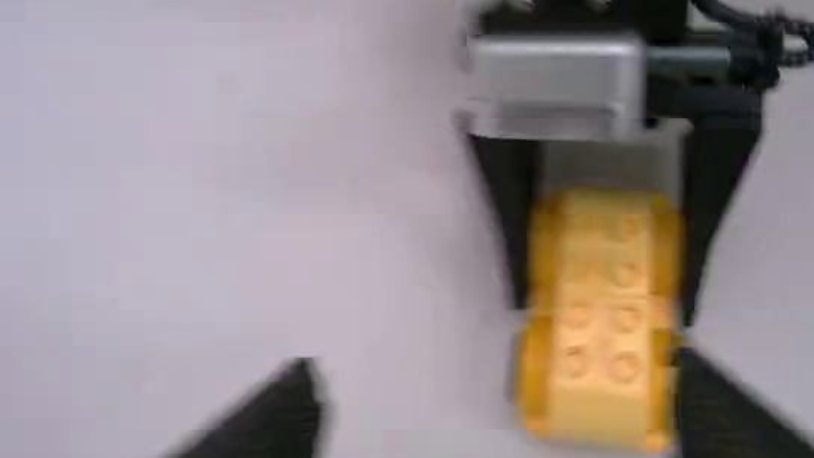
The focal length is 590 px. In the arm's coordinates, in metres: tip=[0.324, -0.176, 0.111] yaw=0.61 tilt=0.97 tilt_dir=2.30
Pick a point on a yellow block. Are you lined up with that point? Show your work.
Yellow block: at (596, 379)
Going straight down, the gripper lands at: (555, 441)
Offset right in the image ≈ 0.016 m
Offset up in the image ≈ 0.018 m
Image right, in the arm's axes = (cos(yaw), sin(yaw)) = (cos(0.61), sin(0.61)) = (0.820, 0.573)
Image up, in the arm's axes = (-sin(yaw), cos(yaw)) = (-0.573, 0.820)
Move = offset right × image right + offset up × image up = 0.016 × (0.820, 0.573) + 0.018 × (-0.573, 0.820) = (0.003, 0.024) m
Target = tip + move = (0.324, -0.176) + (0.003, 0.024) = (0.327, -0.152) m
Distance to move = √(0.003² + 0.024²) = 0.024 m
Lined up (within 0.02 m)? 0.024 ≥ 0.02, so no
